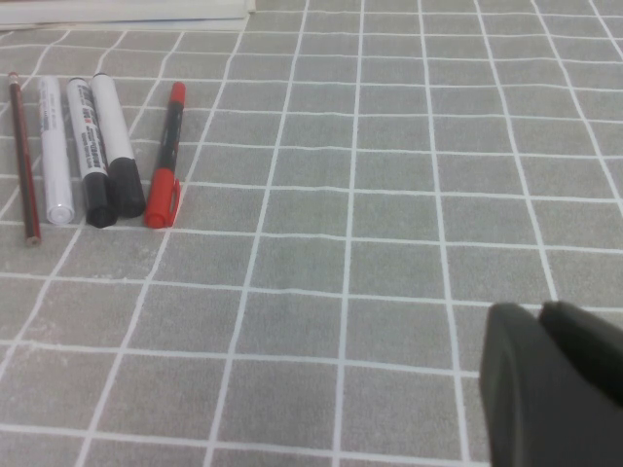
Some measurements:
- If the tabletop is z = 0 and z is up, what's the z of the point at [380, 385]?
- 0.00 meters
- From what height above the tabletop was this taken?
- 0.21 meters
